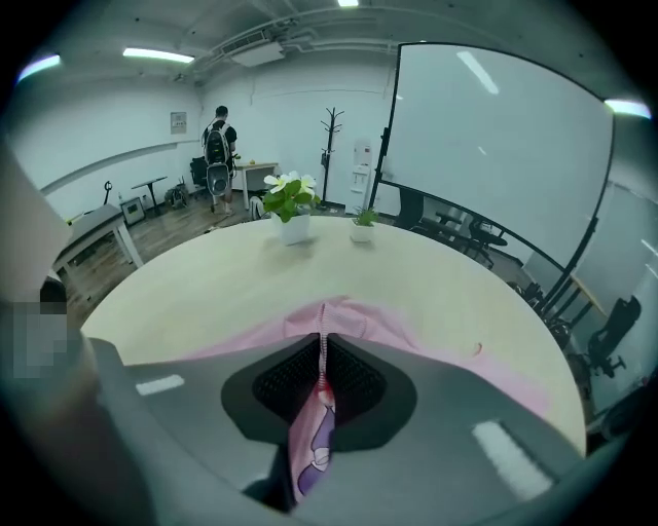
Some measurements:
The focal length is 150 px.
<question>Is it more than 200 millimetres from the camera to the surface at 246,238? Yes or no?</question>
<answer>yes</answer>
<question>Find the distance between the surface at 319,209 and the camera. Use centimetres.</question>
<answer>278.8 centimetres</answer>
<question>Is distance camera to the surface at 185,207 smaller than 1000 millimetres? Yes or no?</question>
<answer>no</answer>
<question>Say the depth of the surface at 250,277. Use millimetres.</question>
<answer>244 millimetres</answer>
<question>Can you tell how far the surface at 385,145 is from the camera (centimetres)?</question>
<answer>75.1 centimetres</answer>
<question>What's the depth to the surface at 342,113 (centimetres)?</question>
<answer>198.7 centimetres</answer>
